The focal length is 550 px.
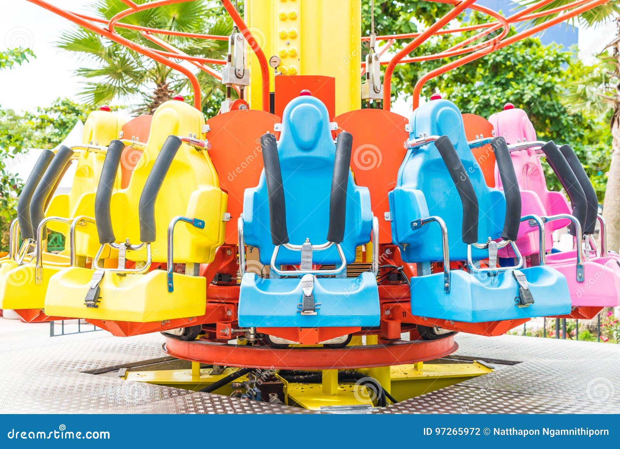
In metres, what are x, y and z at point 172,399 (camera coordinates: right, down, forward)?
(-0.71, 0.90, 2.86)

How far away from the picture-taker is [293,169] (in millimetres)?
2848

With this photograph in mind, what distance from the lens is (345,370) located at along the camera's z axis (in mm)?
4039

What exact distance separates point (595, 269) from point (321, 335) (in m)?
1.68

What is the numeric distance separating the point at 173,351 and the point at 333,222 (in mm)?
1779

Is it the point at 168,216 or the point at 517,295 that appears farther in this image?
the point at 168,216

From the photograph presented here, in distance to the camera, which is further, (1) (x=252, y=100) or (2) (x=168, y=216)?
(1) (x=252, y=100)

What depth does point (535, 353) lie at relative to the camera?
4.60m

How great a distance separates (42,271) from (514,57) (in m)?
11.0

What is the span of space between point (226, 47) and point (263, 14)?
16.2 ft

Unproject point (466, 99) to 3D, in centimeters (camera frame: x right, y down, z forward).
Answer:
(336, -267, 1186)

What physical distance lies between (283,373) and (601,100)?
919cm

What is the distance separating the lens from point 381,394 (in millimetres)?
3678

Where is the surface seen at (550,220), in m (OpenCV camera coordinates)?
(1.37, -0.02, 3.16)

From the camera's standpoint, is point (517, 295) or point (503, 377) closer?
point (517, 295)

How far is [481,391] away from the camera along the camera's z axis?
3.18m

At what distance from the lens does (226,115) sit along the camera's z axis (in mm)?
3271

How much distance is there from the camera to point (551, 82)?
11438 millimetres

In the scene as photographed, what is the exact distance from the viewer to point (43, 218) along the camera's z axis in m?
3.49

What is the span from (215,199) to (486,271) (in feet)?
4.84

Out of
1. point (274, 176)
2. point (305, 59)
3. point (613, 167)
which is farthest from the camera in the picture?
point (613, 167)

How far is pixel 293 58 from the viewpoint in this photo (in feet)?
13.3
